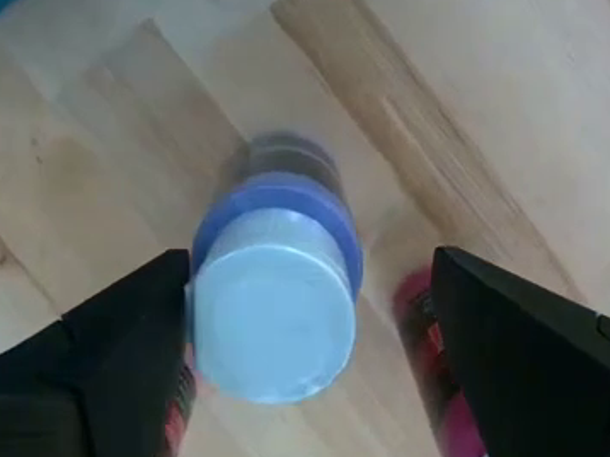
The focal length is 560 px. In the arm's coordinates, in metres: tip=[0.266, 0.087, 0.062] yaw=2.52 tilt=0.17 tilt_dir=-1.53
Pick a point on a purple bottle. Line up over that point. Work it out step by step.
Purple bottle: pixel (278, 289)
Going straight down, the gripper lands at: (324, 277)
Error right in the image ≈ -0.006 m
Error up in the image ≈ 0.009 m (as if seen from straight overhead; perspective puts the point's pixel below the landing spot)
Image right, in the arm's axes = (cos(yaw), sin(yaw)) = (cos(2.52), sin(2.52)) = (-0.813, 0.582)
Image up, in the arm's axes = (-sin(yaw), cos(yaw)) = (-0.582, -0.813)
Move = error right × image right + error up × image up = -0.006 × (-0.813, 0.582) + 0.009 × (-0.582, -0.813) = (0.000, -0.011) m
Target = tip + move = (0.266, 0.087) + (0.000, -0.011) = (0.266, 0.076) m
Distance to move = √(0.000² + (-0.011)²) = 0.011 m
Lined up before the move (within 0.02 m)? 0.011 < 0.02, so yes
